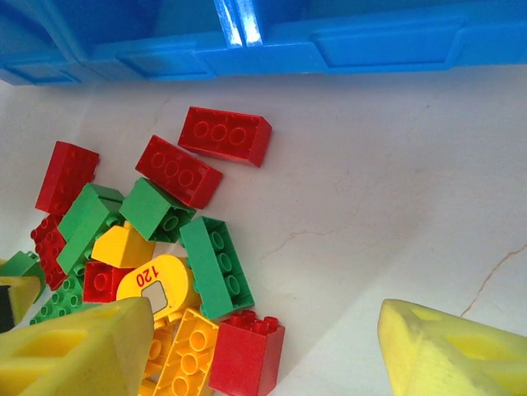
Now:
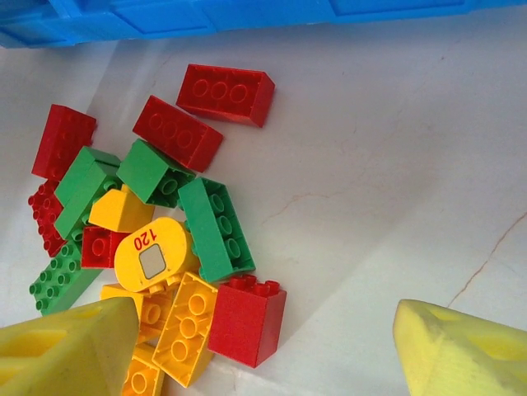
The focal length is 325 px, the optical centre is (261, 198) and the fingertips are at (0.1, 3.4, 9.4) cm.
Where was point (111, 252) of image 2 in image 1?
[113, 288]
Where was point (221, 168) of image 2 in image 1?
[221, 206]
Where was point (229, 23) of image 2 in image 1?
[228, 71]
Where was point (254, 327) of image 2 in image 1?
[254, 364]
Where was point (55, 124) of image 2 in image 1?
[60, 160]
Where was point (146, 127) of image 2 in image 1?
[149, 165]
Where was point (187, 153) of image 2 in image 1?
[188, 192]
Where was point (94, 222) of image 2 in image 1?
[97, 257]
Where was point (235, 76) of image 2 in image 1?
[234, 119]
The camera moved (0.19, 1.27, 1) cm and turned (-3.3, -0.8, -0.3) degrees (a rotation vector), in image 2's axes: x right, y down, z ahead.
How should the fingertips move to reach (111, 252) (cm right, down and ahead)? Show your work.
Match in image 1: (113, 288)
Lens distortion: small
With the camera's turn undone = (113, 288) rotated by (3.3, 0.8, 0.3) degrees = (120, 267)
Shift in y = 267 - 252 = 15 px
Pixels from centre = 267 - 198 = 69 px
Depth = (focal length × move down - pixels from centre × move ahead) / shift = (325 × 1.27 - 69 × 1) / 15 = (412.75 - 69) / 15 = 343.75 / 15 = 22.9 cm
Right of the camera ≈ -10.7 cm
Down from the camera ≈ 3.9 cm
Offset = (right, down, depth) - fingertips = (-10.7, 3.9, 22.9) - (0.1, 3.4, 9.4) = (-10.8, 0.5, 13.5) cm
If I closed now, would that point be between the fingertips? no
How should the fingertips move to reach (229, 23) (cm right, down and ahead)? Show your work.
Match in image 1: (228, 71)
Lens distortion: small
With the camera's turn undone = (228, 71) rotated by (3.3, 0.8, 0.3) degrees = (233, 49)
Shift in y = 49 - 23 = 26 px
Pixels from centre = 49 - 198 = -149 px
Depth = (focal length × move down - pixels from centre × move ahead) / shift = (325 × 1.27 - (-149) × 1) / 26 = (412.75 - (-149)) / 26 = 561.75 / 26 = 21.6 cm
Right of the camera = (x - centre x) × depth / focal length = (229 - 261) × 21.6 / 325 = -2.1 cm
Down from the camera = (y - centre y) × depth / focal length = (23 - 198) × 21.6 / 325 = -11.6 cm
Offset = (right, down, depth) - fingertips = (-2.1, -11.6, 21.6) - (0.1, 3.4, 9.4) = (-2.2, -15.0, 12.2) cm
If I closed now, would that point be between the fingertips? no
